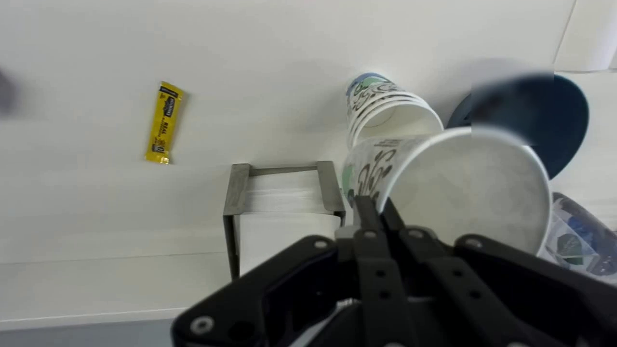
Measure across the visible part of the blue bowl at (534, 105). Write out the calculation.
True span ≈ 14.1 cm
Edge pixels: (478, 89), (582, 140)
Span in the image = √((582 − 478)² + (140 − 89)²) = 116 px
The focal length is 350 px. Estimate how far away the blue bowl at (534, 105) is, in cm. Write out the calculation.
Distance from the camera = focal length × true span ÷ span in the image = 350 × 14.1 ÷ 116 = 42.5 cm
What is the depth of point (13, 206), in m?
0.487
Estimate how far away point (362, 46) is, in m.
0.409
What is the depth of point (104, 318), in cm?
48.2
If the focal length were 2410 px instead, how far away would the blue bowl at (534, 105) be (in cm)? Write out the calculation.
Distance from the camera = focal length × true span ÷ span in the image = 2410 × 14.1 ÷ 116 = 292.9 cm
